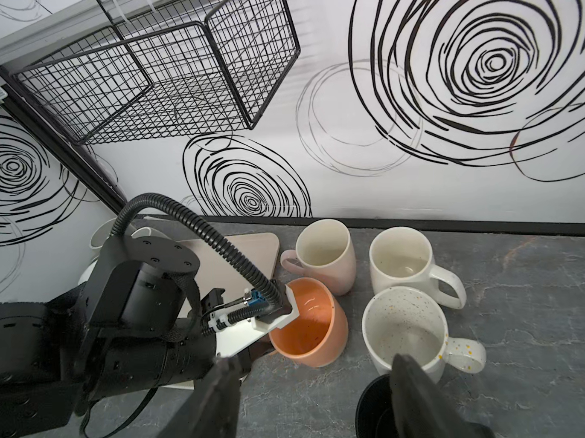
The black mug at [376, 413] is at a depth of 31.3 centimeters.
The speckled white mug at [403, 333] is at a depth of 38.7 centimeters.
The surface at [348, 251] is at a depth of 39.0 centimeters.
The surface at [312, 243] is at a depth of 44.3 centimeters.
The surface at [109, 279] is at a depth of 21.5 centimeters.
